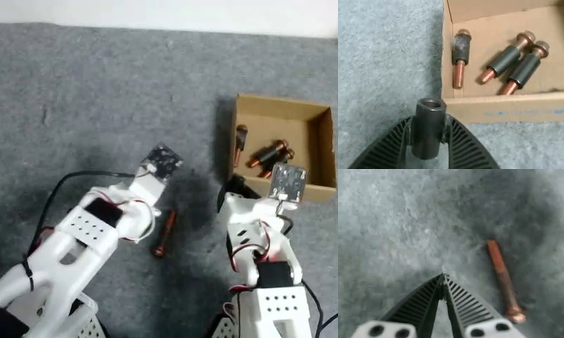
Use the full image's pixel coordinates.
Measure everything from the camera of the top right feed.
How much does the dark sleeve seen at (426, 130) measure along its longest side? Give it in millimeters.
40 millimeters

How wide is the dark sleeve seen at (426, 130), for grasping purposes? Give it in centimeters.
2.2 centimeters

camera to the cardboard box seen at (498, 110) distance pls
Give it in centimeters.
14.5 centimeters

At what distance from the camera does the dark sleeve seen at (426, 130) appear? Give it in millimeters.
115 millimeters

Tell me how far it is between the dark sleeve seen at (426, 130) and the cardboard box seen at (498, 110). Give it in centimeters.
6.3 centimeters

